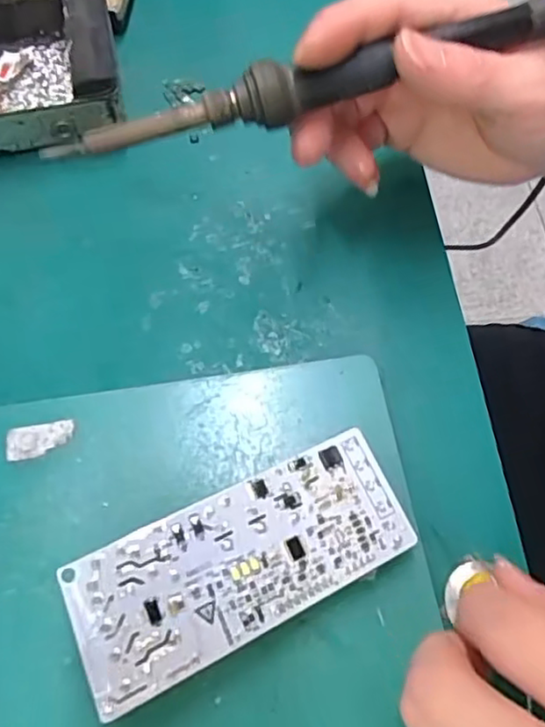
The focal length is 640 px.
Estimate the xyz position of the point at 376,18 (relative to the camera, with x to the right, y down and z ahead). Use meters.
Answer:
(0.034, -0.113, 0.195)

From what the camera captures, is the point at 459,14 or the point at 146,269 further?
the point at 146,269

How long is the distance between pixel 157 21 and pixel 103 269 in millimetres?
201

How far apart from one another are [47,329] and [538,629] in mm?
198

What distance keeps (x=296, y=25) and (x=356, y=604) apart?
351mm

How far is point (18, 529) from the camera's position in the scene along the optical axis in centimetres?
22.8

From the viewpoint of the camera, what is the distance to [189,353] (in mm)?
259

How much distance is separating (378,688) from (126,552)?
0.089 meters

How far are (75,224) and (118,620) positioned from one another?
6.41 inches

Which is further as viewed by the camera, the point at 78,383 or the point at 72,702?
the point at 78,383

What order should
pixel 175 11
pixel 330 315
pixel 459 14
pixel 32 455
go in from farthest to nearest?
pixel 175 11 → pixel 330 315 → pixel 32 455 → pixel 459 14

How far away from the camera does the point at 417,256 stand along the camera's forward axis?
278 millimetres

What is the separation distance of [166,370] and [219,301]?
0.037 metres

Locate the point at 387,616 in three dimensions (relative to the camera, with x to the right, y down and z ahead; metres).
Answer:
(0.038, 0.080, 0.223)

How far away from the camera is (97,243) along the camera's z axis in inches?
10.94

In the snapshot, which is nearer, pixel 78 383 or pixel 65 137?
pixel 78 383

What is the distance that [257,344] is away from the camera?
0.857 ft

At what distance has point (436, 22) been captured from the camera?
0.203 metres

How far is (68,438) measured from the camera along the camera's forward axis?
0.240 m

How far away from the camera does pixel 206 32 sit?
39.1 centimetres

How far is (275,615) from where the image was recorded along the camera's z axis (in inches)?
8.11

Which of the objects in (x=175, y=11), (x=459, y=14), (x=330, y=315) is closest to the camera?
(x=459, y=14)

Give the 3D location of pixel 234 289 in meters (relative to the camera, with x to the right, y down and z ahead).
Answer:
(-0.016, -0.033, 0.270)
